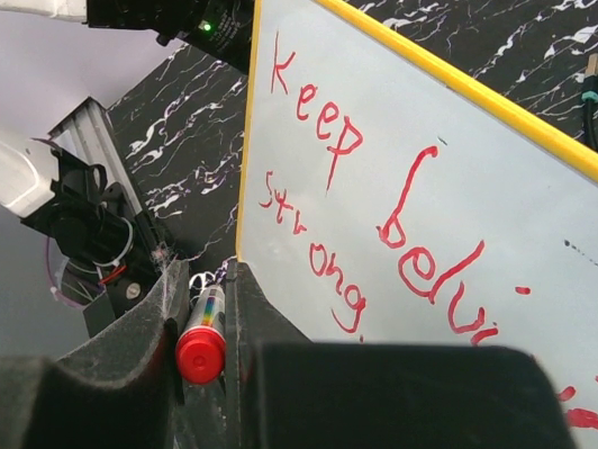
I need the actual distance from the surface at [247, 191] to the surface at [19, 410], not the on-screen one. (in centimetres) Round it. about 38 centimetres
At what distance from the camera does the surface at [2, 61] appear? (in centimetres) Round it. about 64 centimetres
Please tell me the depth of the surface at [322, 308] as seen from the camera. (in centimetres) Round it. about 35 centimetres
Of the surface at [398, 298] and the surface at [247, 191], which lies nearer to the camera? the surface at [398, 298]
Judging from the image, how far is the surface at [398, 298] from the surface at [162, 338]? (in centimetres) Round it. about 20 centimetres
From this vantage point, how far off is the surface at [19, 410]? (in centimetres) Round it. about 3 centimetres
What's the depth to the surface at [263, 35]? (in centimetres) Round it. about 32 centimetres
